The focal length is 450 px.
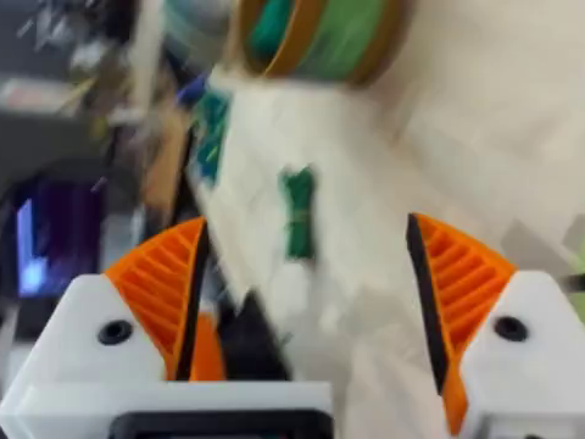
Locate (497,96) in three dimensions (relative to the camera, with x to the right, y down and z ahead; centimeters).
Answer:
(13.0, -7.7, 27.8)

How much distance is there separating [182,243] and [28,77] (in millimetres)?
4045

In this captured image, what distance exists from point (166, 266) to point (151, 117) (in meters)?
2.199

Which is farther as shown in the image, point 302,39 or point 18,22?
point 18,22

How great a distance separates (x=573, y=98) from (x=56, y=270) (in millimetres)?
2383

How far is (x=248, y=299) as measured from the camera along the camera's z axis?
24.34 inches

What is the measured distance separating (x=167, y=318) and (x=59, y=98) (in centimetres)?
367.4

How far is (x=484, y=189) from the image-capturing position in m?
0.284

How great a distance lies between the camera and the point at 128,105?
9.812 ft

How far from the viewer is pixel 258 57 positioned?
0.418 metres

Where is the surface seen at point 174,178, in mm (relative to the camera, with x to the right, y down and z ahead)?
(-423, -148, 1611)

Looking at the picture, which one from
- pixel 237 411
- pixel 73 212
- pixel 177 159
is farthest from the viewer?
pixel 73 212

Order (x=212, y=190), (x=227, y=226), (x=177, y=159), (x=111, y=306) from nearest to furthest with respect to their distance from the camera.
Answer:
(x=111, y=306) < (x=227, y=226) < (x=212, y=190) < (x=177, y=159)

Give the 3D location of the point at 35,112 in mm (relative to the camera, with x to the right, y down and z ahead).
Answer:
(-1803, -752, 3151)

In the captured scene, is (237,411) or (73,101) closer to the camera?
(237,411)

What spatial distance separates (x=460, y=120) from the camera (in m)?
0.304

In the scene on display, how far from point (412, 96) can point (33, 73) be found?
395.0 centimetres

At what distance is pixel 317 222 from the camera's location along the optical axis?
47.2 centimetres

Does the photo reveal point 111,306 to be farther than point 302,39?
No

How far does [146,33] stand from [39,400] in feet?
8.851

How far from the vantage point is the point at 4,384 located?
13.39 inches

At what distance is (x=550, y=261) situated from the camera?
24.4 centimetres

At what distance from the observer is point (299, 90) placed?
52.5 centimetres
